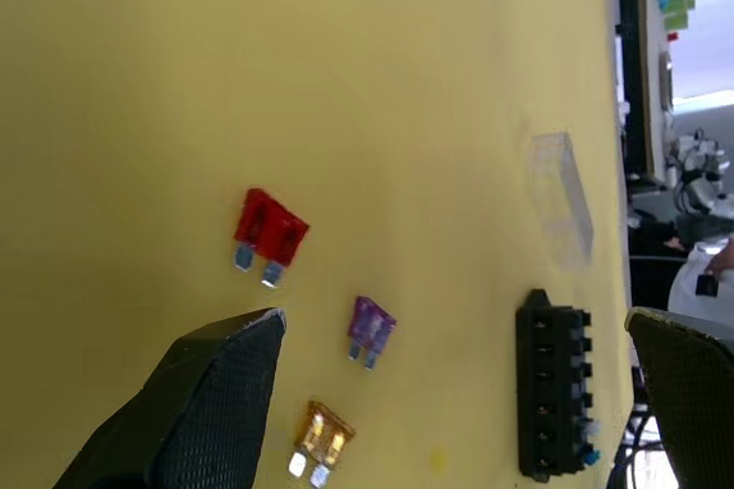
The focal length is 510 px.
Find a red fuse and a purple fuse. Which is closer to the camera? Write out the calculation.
Red fuse: pixel (271, 232), depth ≈ 11.9 cm
Purple fuse: pixel (371, 325), depth ≈ 15.3 cm
Depths: 11.9 < 15.3
Closer: red fuse
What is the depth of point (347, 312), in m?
0.14
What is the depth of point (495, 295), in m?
0.25
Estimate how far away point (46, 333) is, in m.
0.08
